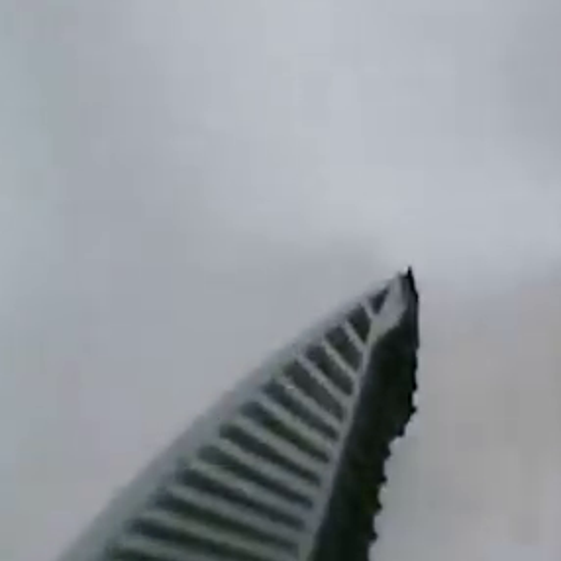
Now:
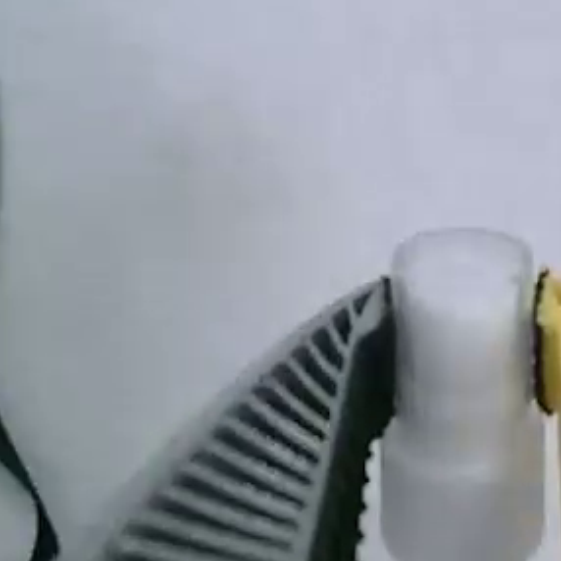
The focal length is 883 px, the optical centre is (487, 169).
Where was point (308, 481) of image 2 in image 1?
on the gripper
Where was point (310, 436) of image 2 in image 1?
on the gripper
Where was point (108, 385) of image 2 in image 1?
out of view
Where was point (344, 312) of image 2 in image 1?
on the gripper
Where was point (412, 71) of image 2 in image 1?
out of view
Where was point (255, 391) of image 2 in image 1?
on the gripper
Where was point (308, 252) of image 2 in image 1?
out of view
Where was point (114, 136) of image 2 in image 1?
out of view
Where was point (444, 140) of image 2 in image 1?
out of view
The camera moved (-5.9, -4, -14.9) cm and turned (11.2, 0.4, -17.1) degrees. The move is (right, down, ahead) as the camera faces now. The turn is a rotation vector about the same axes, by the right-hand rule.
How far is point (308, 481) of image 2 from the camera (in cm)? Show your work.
In image 1: it moves with the camera, so can't triangulate
Estimated depth ≈ 9.3 cm
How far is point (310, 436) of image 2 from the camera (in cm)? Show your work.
In image 1: it moves with the camera, so can't triangulate
Estimated depth ≈ 9.9 cm
